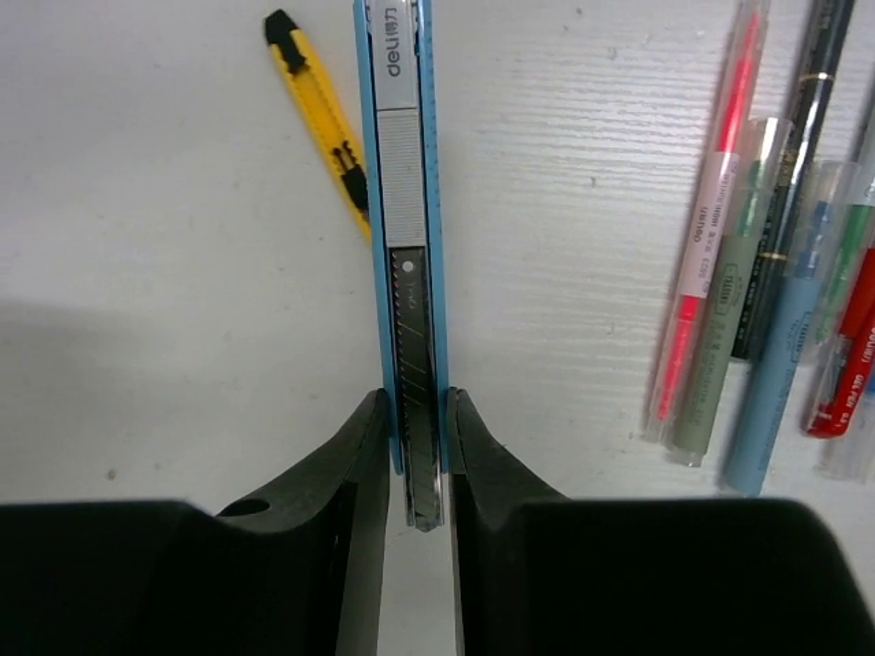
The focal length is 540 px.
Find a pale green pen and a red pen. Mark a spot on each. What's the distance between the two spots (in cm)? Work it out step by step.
Pale green pen: at (763, 142), depth ≈ 17.7 cm
Red pen: at (745, 53), depth ≈ 17.6 cm
Difference in the image plane ≈ 3.0 cm
Depth difference = 17.7 − 17.6 = 0.1 cm
Total distance = √(difference in the image plane² + depth difference²) = √(3.0² + 0.1²) = 3.0 cm
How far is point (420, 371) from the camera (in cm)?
14.2
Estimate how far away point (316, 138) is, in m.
0.204
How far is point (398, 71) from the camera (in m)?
0.126
